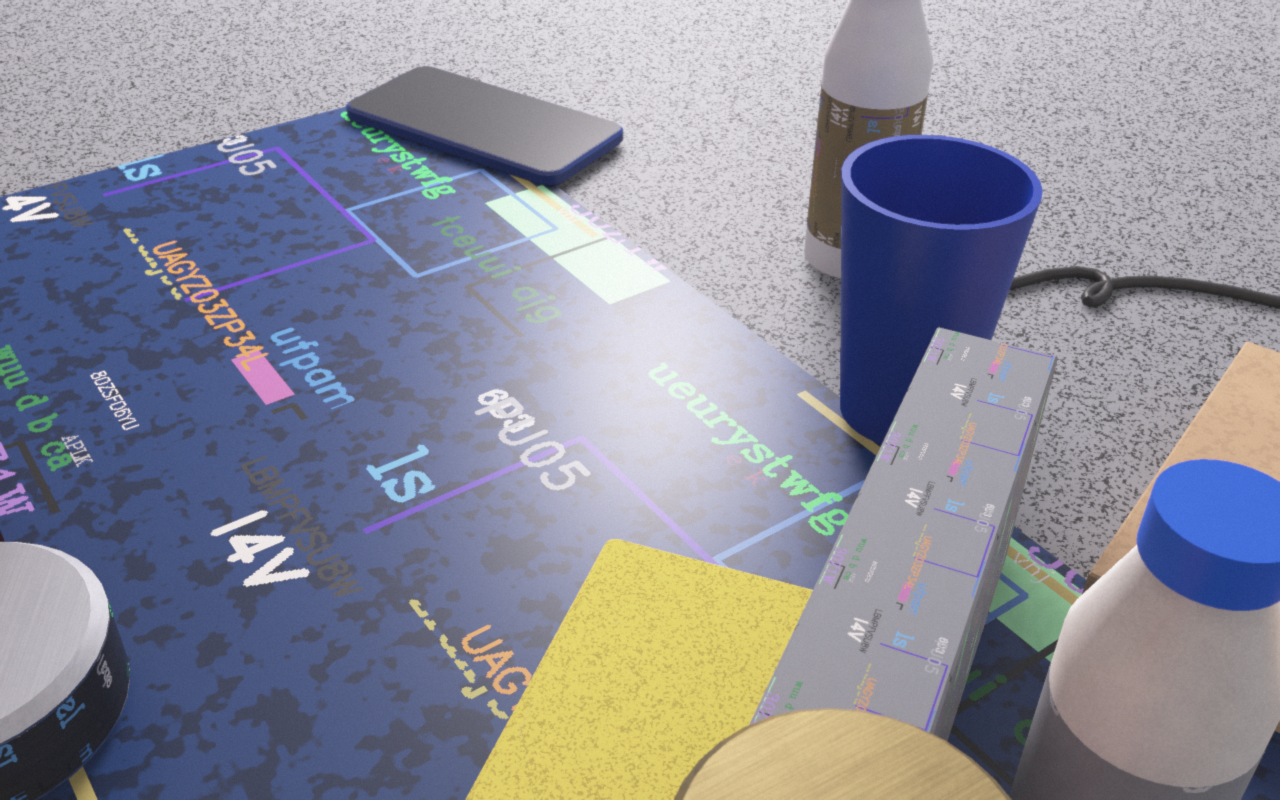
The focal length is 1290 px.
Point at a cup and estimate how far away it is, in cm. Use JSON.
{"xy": [922, 259], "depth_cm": 42.8}
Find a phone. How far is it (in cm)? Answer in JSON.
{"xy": [487, 124], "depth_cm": 68.2}
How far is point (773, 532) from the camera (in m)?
0.45
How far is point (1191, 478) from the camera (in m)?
0.26
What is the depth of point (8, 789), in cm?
34.8
